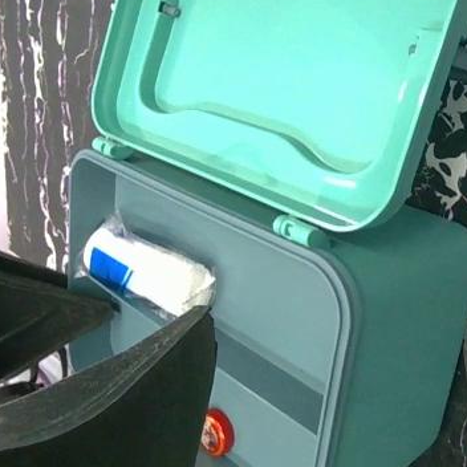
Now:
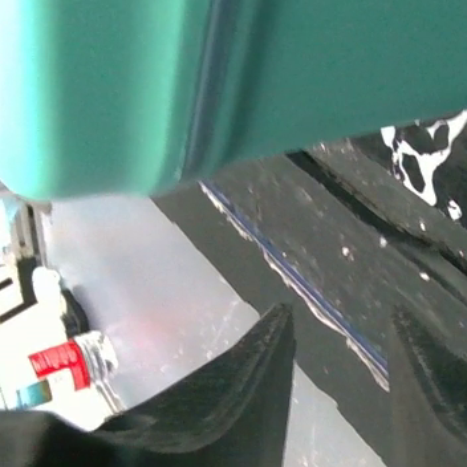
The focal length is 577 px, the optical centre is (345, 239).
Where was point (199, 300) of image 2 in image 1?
out of view
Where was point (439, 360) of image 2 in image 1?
on the gripper
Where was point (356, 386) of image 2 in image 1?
out of view
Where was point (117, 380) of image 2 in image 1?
out of view
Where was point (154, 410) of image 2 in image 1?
on the gripper
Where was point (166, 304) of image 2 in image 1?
out of view
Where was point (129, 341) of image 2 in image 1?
out of view
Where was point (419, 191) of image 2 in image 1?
out of view
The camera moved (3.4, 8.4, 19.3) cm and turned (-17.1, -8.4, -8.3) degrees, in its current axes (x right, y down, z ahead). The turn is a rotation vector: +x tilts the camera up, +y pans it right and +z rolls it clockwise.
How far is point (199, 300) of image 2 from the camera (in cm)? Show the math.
In image 1: out of view, so can't triangulate
Depth by eye ≈ 44.4 cm
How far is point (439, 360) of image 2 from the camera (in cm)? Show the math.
In image 1: it moves with the camera, so can't triangulate
Depth by eye ≈ 10.3 cm
